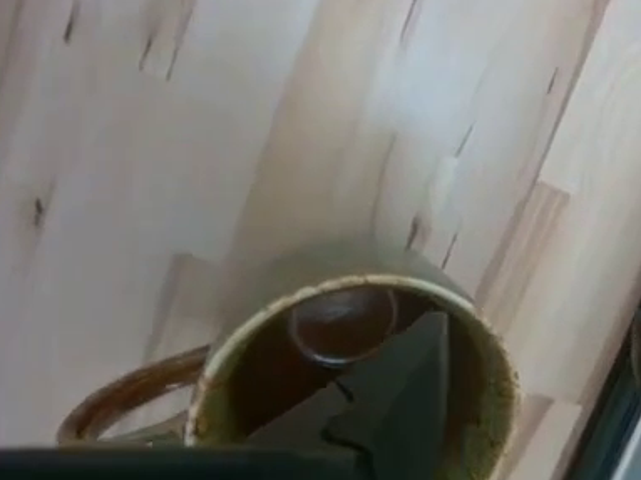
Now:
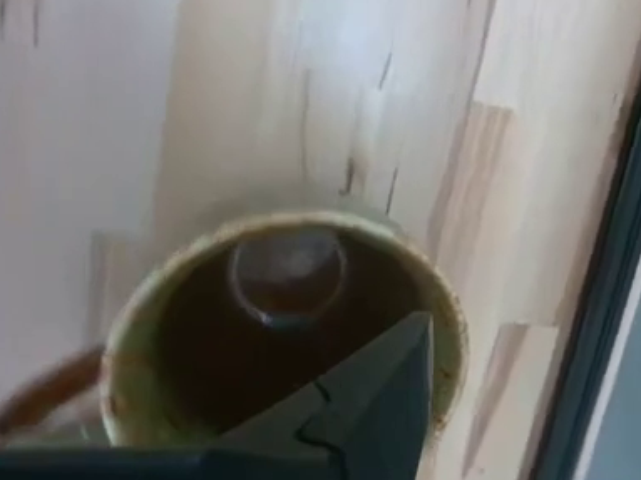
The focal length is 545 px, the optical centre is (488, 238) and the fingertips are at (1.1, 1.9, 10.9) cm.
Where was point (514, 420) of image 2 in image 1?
out of view
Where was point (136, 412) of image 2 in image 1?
[211, 432]
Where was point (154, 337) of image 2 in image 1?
[235, 365]
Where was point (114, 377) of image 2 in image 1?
[204, 399]
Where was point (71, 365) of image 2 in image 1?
[140, 374]
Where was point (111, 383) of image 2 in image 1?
[200, 405]
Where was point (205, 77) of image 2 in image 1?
[302, 127]
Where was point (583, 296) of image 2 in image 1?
[610, 378]
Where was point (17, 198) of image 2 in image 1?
[116, 211]
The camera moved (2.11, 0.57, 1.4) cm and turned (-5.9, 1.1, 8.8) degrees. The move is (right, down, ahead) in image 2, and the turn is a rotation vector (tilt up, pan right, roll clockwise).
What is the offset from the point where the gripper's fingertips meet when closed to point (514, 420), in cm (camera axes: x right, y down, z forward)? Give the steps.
Same point in image 1: out of view, so can't triangulate
Estimated depth ≈ 33.7 cm
Right of the camera = (x − centre x) × depth ÷ focal length = (514 − 488) × 33.7 ÷ 545 = 1.6 cm
Down from the camera = (y − centre y) × depth ÷ focal length = (420 − 238) × 33.7 ÷ 545 = 11.3 cm
Offset = (right, down, depth) − fingertips = (1.6, 11.3, 33.7) − (1.1, 1.9, 10.9) = (0.5, 9.4, 22.8) cm
Is that point where the fingertips would close? no
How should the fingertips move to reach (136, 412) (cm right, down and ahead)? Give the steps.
Same point in image 1: (211, 432)
Lens distortion: small
Without the rotation = (211, 432) rotated by (5.9, -1.1, -8.8) degrees = (236, 412)
Disparity in x = 236 − 136 = 100 px
Pixels from centre = 236 − 488 = -252 px
Depth = (focal length × move right − pixels from centre × move ahead) ÷ disparity = (545 × 2.11 − (-252) × 1.4) ÷ 100 = (1149.95 − (-352.8)) ÷ 100 = 1502.75 ÷ 100 = 15.0 cm
Right of the camera ≈ -9.8 cm
Down from the camera ≈ 4.9 cm
Offset = (right, down, depth) − fingertips = (-9.8, 4.9, 15.0) − (1.1, 1.9, 10.9) = (-10.9, 3.0, 4.1) cm
Is that point where the fingertips would close? no
